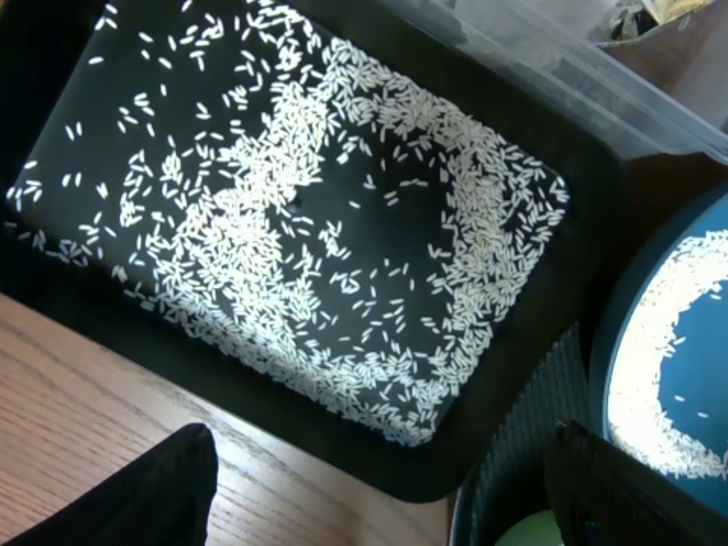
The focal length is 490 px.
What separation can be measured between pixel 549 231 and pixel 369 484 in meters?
0.16

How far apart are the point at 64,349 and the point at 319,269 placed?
138mm

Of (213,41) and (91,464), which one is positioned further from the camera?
(91,464)

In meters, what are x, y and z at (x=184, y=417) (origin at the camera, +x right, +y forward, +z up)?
(-0.095, 0.263, -0.077)

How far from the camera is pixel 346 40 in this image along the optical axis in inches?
9.58

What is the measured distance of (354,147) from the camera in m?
0.25

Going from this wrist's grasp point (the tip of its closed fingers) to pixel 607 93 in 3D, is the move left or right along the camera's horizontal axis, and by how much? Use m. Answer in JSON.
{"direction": "right", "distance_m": 0.082}

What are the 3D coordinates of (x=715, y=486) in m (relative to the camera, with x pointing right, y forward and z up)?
(0.194, 0.261, -0.118)

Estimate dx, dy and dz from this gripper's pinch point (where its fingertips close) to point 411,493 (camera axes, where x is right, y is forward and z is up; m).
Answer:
(0.019, 0.133, -0.069)

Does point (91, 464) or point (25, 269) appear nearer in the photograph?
point (25, 269)

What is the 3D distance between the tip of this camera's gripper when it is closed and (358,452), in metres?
0.16

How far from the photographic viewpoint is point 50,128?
247mm

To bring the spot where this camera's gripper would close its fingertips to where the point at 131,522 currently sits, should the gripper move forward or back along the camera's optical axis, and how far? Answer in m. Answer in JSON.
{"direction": "back", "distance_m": 0.027}

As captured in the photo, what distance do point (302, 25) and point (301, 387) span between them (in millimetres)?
183

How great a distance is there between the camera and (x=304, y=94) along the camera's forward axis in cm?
24.6

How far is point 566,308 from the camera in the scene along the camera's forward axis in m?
0.25

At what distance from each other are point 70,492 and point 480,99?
295 millimetres

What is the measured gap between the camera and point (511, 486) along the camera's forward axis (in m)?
0.27

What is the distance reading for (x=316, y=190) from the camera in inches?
9.86

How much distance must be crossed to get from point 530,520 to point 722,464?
0.367 ft

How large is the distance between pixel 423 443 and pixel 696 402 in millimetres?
150

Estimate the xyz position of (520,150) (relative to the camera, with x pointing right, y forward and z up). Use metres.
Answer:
(0.081, 0.251, 0.063)

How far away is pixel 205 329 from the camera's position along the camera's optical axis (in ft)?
0.84

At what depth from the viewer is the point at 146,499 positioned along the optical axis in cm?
7.2
